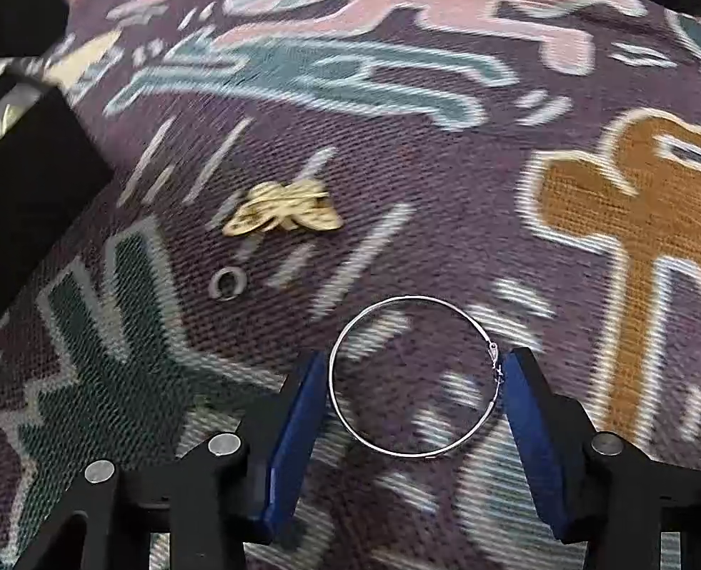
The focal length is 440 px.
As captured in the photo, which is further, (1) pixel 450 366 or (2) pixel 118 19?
(2) pixel 118 19

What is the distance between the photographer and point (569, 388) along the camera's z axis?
0.121m

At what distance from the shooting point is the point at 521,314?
13.5 cm

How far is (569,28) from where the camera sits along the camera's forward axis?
219mm

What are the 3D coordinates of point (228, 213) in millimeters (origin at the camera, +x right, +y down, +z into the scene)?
(-50, -28, 173)

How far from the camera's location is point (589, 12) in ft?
0.705

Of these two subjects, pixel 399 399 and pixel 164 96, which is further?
pixel 164 96

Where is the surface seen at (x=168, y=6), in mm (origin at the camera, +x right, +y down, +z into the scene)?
(-171, -238, 309)

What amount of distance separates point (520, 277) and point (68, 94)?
324 mm

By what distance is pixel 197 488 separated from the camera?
0.068 metres

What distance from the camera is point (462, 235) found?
15.3 cm

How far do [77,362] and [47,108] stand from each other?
0.347ft

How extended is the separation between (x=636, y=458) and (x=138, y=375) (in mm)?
149

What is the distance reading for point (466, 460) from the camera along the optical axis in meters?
0.116

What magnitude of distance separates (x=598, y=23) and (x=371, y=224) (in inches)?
8.51

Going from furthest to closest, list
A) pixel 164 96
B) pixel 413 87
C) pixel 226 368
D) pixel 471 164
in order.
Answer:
pixel 164 96 → pixel 413 87 → pixel 471 164 → pixel 226 368

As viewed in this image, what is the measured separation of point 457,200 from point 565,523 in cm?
12.5

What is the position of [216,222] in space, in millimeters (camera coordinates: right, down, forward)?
(-55, -24, 172)

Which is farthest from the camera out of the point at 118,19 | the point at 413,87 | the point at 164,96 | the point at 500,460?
the point at 118,19

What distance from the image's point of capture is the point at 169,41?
10.51 inches

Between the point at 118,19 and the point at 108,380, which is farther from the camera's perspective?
the point at 118,19

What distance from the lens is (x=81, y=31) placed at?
0.324 meters

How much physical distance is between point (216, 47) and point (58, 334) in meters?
0.199
